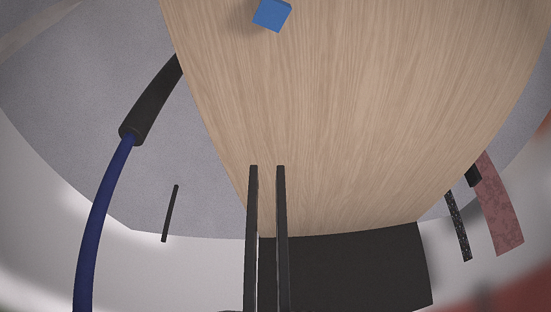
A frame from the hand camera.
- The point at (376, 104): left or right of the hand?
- right
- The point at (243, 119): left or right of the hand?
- left
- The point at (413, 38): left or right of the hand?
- right
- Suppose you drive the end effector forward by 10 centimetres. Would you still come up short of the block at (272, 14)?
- yes
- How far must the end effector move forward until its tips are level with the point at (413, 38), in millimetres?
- 307 millimetres
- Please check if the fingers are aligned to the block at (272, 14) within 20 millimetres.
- no
